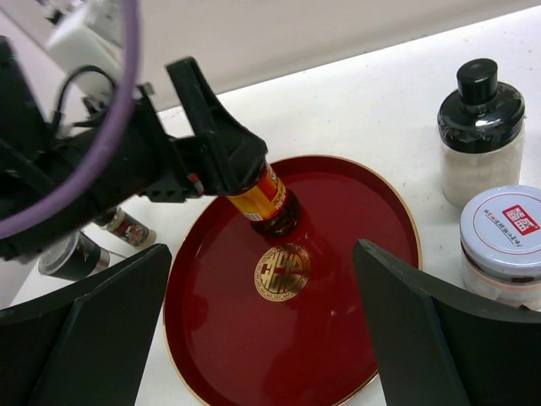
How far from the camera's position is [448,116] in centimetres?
25.9

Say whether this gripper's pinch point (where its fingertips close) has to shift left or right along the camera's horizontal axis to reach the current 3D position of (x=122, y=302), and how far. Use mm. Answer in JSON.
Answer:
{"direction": "left", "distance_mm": 41}

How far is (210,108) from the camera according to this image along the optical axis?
0.248 meters

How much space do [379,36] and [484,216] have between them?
430 millimetres

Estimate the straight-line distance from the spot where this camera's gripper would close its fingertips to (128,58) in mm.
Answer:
114

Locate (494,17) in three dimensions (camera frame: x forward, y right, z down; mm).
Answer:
(455, 308, -261)

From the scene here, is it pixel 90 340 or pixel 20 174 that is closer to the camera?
pixel 90 340

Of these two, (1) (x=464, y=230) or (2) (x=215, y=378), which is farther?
(2) (x=215, y=378)

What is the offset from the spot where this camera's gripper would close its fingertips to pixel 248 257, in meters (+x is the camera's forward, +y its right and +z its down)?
(0.264, -0.025, 0.045)

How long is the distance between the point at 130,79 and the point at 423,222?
0.294 meters

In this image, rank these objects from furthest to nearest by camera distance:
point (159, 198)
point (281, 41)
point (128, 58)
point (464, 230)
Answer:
point (281, 41) → point (159, 198) → point (464, 230) → point (128, 58)

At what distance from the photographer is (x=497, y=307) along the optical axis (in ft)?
0.243

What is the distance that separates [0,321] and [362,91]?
1.638ft

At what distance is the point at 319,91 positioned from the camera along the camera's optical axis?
1.755ft

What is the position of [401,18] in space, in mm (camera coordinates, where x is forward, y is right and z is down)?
(507, 201, -290)

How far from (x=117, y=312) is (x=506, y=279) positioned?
22.8cm

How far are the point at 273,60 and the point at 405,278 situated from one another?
618 mm

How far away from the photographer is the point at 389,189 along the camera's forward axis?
348 mm

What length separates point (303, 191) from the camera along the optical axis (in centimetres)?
43.1

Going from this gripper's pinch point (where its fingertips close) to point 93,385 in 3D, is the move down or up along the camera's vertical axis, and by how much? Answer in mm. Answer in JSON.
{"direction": "down", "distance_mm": 28}

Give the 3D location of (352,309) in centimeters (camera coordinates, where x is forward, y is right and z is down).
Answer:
(31.9, 7.8, 9.9)

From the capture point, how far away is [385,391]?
11.0cm

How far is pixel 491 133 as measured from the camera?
241 millimetres

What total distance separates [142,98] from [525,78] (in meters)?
0.412

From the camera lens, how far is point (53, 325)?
0.232ft

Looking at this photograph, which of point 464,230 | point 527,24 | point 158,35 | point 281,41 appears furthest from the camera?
point 158,35
